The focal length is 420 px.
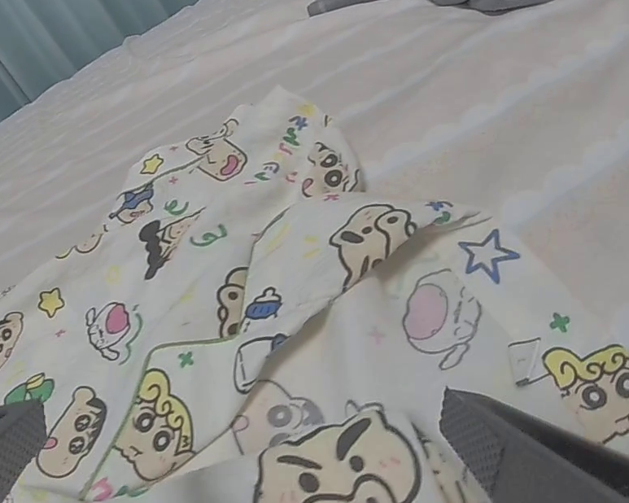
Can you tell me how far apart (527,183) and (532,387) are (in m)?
0.11

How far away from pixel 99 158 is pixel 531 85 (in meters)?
0.45

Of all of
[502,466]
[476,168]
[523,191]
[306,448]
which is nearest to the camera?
[502,466]

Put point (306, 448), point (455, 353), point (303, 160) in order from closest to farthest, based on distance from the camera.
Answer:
1. point (306, 448)
2. point (455, 353)
3. point (303, 160)

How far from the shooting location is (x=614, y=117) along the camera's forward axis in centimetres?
21.6

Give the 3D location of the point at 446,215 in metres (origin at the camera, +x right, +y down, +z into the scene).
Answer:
(0.060, -0.015, 0.192)

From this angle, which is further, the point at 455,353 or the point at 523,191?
the point at 523,191

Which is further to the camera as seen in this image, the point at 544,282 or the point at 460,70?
the point at 460,70

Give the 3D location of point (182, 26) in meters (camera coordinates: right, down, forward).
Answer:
(-0.283, -0.501, 0.825)

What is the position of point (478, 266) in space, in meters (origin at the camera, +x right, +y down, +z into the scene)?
(0.072, 0.007, 0.185)

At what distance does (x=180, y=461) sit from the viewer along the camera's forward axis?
16.3 centimetres

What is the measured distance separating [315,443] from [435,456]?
4.0cm

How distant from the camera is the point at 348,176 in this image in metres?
0.24

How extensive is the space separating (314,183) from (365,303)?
0.09 metres

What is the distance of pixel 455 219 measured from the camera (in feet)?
0.64

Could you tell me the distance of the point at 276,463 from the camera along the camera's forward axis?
13.9cm

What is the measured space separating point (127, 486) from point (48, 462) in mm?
64

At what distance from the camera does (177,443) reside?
6.58 inches

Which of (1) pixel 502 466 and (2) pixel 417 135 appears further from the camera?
(2) pixel 417 135

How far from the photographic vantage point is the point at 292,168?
259 millimetres

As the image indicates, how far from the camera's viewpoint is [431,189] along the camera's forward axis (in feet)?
0.77

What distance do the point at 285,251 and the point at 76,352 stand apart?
154 mm

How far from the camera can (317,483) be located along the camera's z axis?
5.12 inches
